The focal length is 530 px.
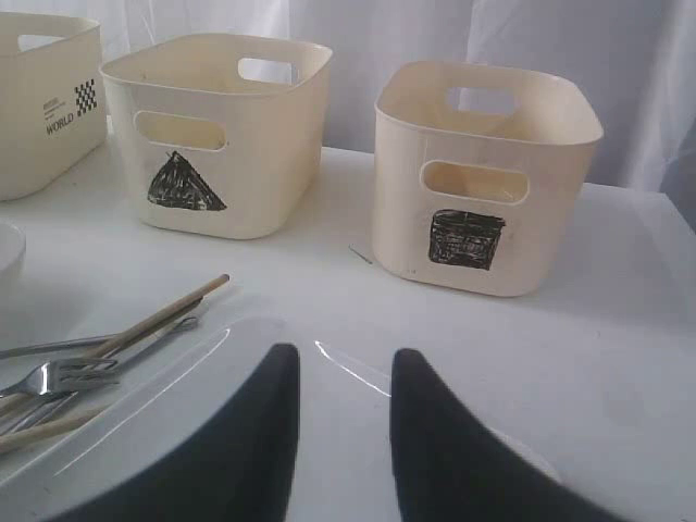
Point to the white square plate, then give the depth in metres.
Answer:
(163,392), 0.327 metres

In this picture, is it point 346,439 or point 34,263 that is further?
point 34,263

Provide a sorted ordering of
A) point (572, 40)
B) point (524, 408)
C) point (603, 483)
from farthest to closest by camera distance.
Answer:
point (572, 40)
point (524, 408)
point (603, 483)

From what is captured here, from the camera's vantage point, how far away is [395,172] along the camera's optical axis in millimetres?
391

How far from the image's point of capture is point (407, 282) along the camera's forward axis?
1.455 feet

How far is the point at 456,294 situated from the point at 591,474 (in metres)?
0.167

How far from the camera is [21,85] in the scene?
0.488 metres

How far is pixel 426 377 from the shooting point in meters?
0.102

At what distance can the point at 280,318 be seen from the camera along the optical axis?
0.395 m

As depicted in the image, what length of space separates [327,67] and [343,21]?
0.506ft

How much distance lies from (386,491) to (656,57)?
54.4 centimetres

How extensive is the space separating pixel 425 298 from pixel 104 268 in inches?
10.37

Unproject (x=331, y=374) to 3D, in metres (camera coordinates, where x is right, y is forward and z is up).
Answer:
(-0.010, 0.349, -0.086)

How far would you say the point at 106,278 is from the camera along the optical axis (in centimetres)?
43.2

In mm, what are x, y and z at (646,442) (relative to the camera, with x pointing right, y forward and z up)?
(174, 315, -116)

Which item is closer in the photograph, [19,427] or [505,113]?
[19,427]

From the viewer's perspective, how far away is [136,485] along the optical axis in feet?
0.217

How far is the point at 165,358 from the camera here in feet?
1.170
